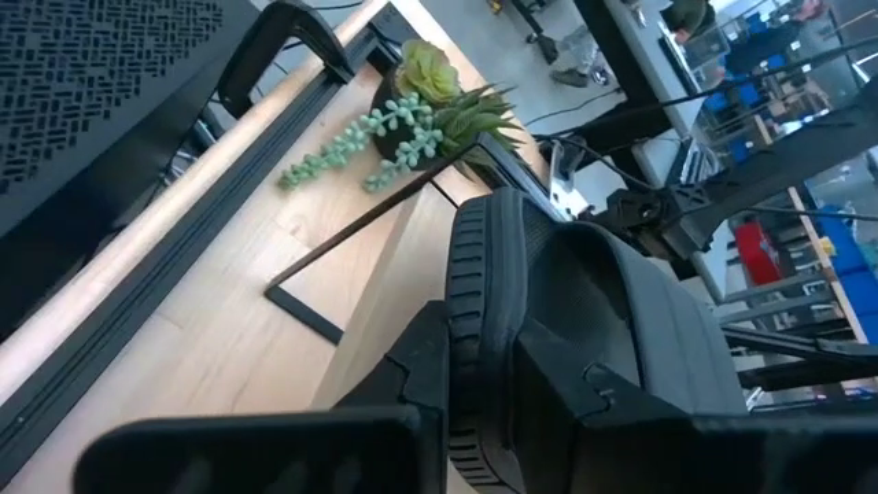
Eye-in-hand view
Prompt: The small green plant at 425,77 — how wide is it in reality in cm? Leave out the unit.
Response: 5.4

